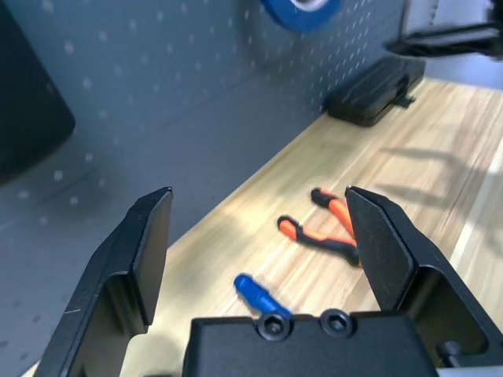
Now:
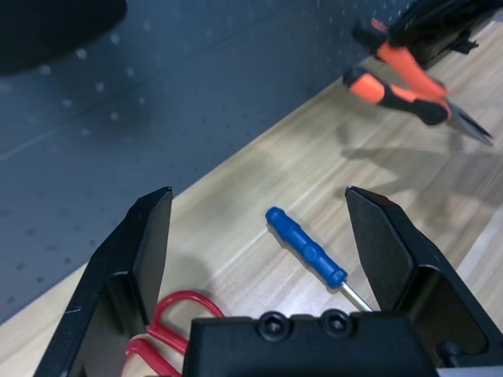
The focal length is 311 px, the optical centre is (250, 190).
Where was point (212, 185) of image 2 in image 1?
[180, 254]
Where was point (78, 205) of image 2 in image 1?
[36, 294]
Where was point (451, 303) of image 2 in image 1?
on the gripper
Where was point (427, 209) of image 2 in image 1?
hidden
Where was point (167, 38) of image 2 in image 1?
[124, 124]
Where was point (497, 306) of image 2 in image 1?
hidden
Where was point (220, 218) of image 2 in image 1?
[190, 288]
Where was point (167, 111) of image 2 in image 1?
[129, 190]
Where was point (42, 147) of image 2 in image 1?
out of view
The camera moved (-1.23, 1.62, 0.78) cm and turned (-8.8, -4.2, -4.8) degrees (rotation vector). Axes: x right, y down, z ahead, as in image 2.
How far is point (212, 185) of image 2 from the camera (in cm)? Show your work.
In image 1: (180, 254)
Lens distortion: small
Without the rotation = (180, 254) rotated by (8.8, 4.2, 4.8) degrees = (202, 200)
Shift in y = 200 - 185 = 15 px
Pixels from centre = 200 - 190 = 10 px
Depth = (focal length × move down - pixels from centre × move ahead) / shift = (311 × 1.62 - 10 × 0.78) / 15 = (503.82 - 7.8) / 15 = 496.02 / 15 = 33.1 cm
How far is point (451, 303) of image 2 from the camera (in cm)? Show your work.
In image 1: it moves with the camera, so can't triangulate
Depth ≈ 7.0 cm
